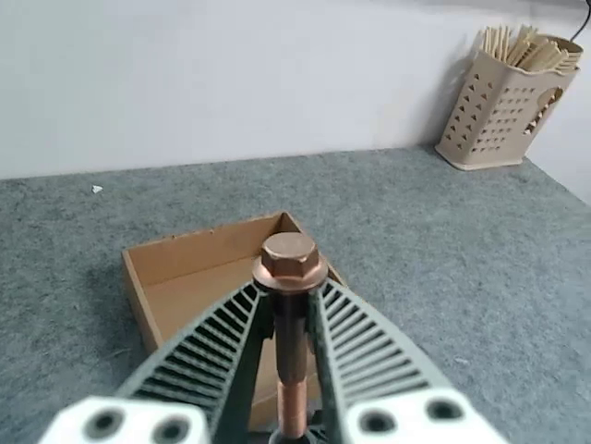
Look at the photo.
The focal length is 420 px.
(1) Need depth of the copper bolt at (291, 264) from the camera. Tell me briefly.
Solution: Looking through the camera, the copper bolt at (291, 264) is about 11.7 cm away.
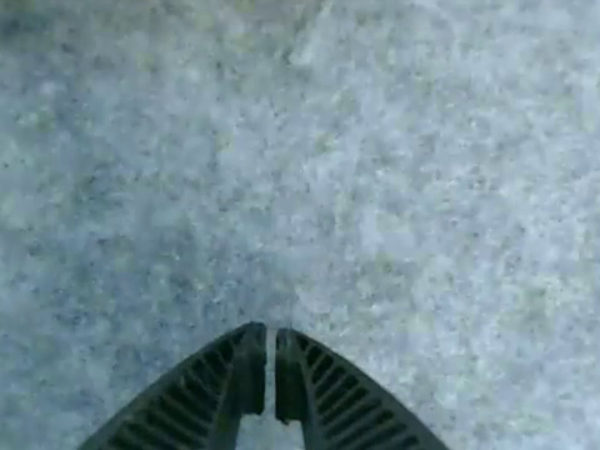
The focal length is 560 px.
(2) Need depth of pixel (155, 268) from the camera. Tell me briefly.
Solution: Looking through the camera, pixel (155, 268) is about 13.9 cm away.
